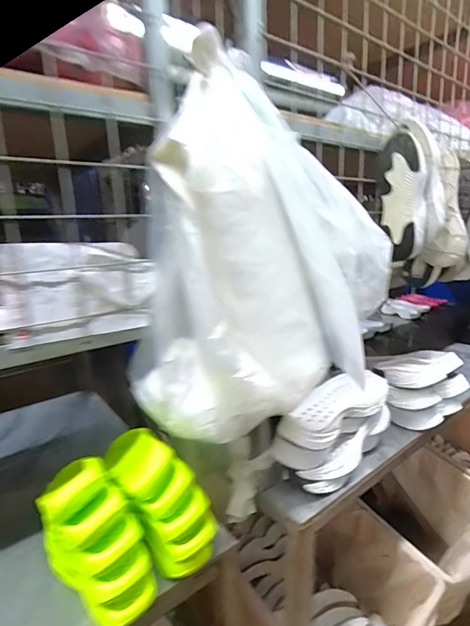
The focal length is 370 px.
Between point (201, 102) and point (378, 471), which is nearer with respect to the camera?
point (201, 102)

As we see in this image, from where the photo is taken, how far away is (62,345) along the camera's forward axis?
49.4 cm

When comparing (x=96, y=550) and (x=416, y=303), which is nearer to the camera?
(x=96, y=550)

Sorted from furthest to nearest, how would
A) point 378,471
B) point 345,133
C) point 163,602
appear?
point 378,471
point 345,133
point 163,602

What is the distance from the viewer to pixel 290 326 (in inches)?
22.94

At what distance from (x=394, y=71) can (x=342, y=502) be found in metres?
0.89

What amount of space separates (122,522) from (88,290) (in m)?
0.31

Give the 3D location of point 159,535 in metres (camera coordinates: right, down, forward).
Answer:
(-0.103, 0.306, 0.509)

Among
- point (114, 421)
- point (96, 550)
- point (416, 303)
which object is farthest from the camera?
point (416, 303)

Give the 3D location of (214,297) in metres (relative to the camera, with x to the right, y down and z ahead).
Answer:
(-0.030, -0.022, 0.535)

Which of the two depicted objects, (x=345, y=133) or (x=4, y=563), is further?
(x=345, y=133)

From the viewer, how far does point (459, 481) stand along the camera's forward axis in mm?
1391

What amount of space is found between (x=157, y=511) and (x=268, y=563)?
3.179 feet

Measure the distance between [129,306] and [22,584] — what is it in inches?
17.21

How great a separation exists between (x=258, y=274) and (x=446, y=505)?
145.5 cm

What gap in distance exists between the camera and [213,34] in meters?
0.51

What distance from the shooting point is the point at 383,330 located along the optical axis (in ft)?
5.88

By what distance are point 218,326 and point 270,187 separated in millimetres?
226

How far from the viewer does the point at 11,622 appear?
0.49 meters

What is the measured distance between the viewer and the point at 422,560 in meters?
1.04

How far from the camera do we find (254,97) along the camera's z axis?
533 mm

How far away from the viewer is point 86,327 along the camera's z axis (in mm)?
511

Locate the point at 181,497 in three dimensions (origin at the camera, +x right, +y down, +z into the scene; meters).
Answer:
(-0.077, 0.264, 0.529)
